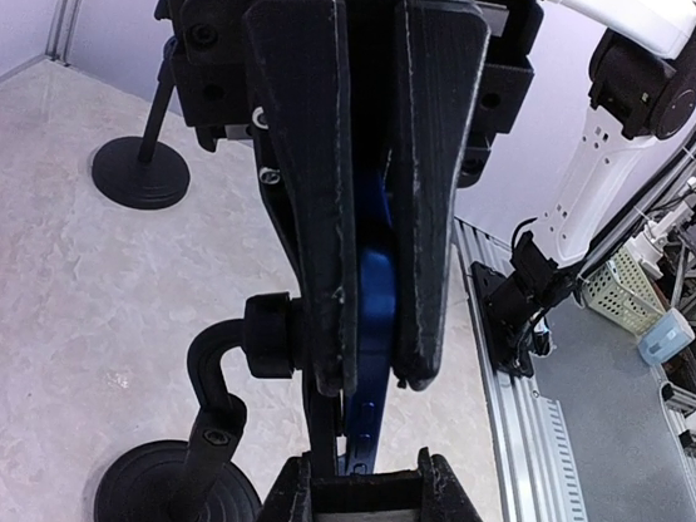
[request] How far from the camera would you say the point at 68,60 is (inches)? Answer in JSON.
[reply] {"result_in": 22.7}
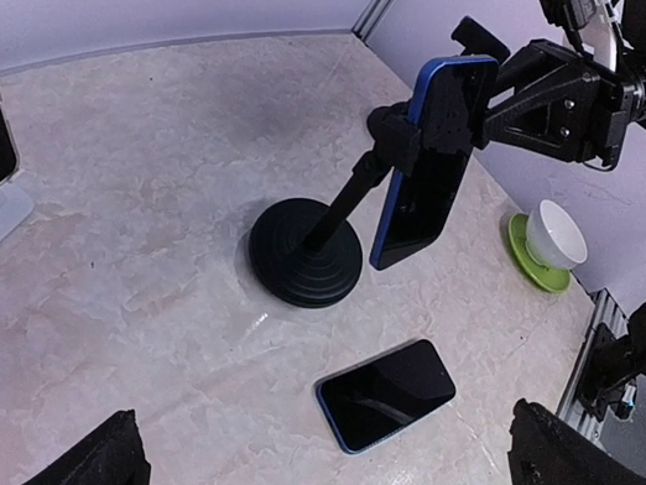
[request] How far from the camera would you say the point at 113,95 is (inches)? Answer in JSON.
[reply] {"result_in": 17.2}
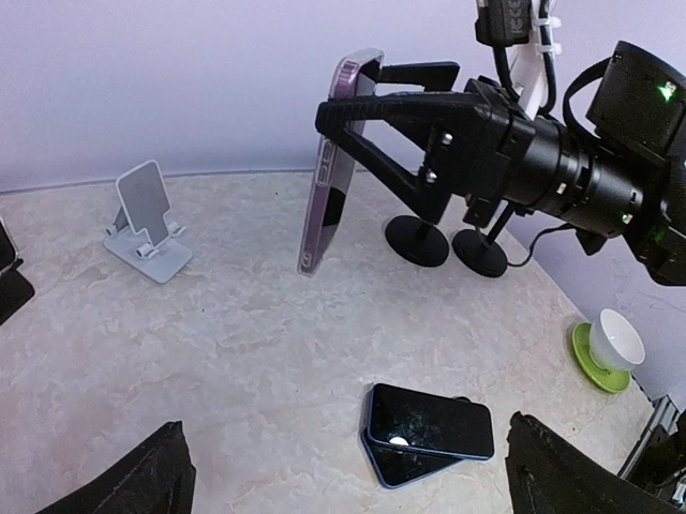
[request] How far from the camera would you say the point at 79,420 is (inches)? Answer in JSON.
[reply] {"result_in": 10.4}
